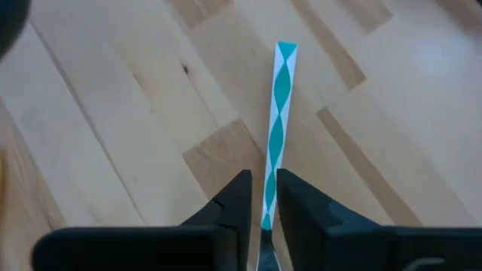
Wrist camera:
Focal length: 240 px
The along-axis distance from the fingertips to the teal-and-white utensil at pixel [275, 129] works out to 5 centimeters.
To grasp the teal-and-white utensil at pixel [275, 129], the jaws have to slide right.
